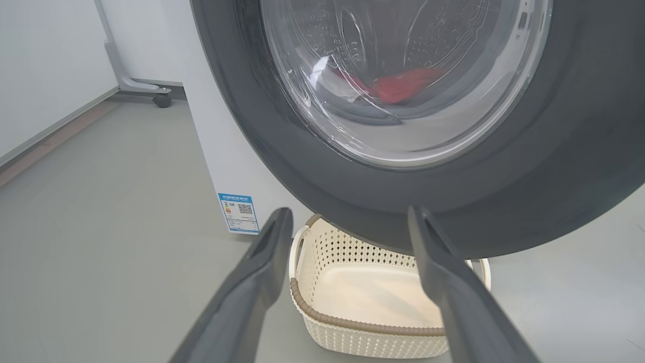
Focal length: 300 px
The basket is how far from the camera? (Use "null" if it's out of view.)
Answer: The camera is 38.2 centimeters from the basket.
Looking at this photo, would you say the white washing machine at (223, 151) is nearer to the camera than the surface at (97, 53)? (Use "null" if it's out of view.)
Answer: yes
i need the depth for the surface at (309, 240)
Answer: 52.6 centimeters from the camera.
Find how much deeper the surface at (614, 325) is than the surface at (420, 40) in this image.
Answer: My estimate is 8.2 centimeters.
